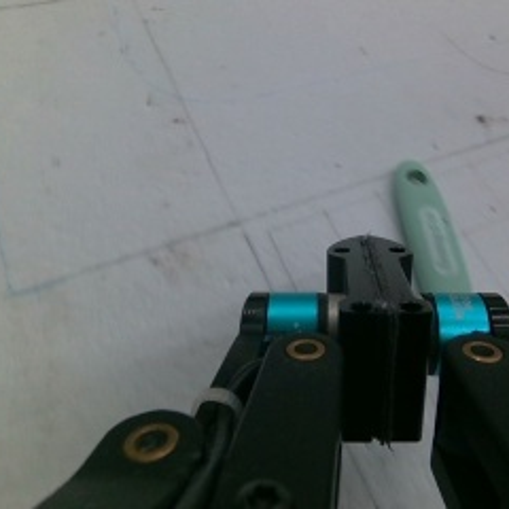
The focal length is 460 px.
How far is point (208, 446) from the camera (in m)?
0.058
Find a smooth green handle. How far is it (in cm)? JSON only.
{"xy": [444, 276], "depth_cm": 12.6}
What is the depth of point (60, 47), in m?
0.172
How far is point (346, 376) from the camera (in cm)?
7.8
